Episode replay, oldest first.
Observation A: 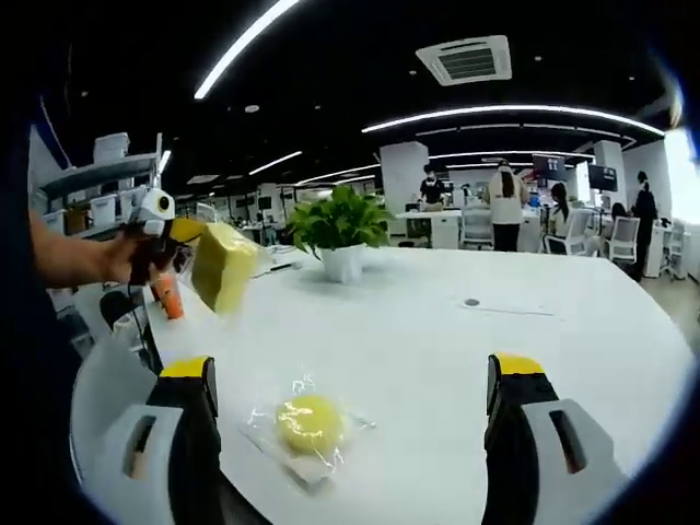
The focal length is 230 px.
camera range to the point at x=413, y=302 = 23.3 inches.
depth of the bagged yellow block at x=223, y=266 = 8.3 inches.
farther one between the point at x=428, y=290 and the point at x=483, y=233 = The point at x=483, y=233.
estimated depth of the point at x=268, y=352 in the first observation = 17.0 inches.
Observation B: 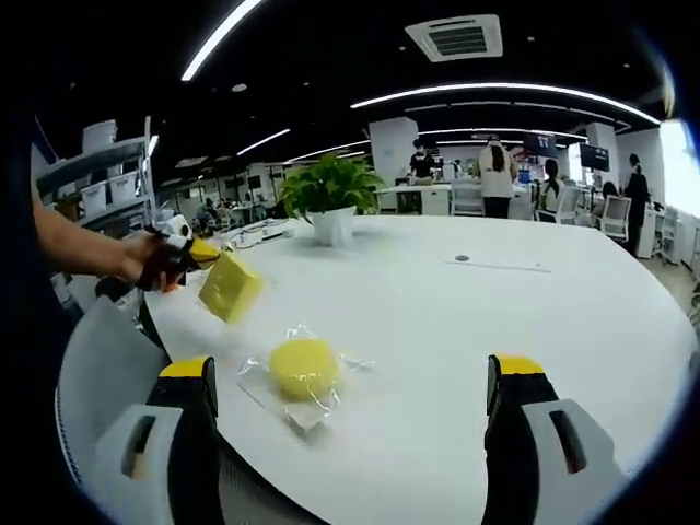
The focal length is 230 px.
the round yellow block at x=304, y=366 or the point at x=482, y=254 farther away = The point at x=482, y=254.
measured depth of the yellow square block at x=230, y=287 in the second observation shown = 10.9 inches.
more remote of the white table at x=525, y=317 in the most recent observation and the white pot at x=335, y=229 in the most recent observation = The white pot.
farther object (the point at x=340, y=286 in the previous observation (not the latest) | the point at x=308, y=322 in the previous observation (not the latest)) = The point at x=340, y=286 in the previous observation (not the latest).
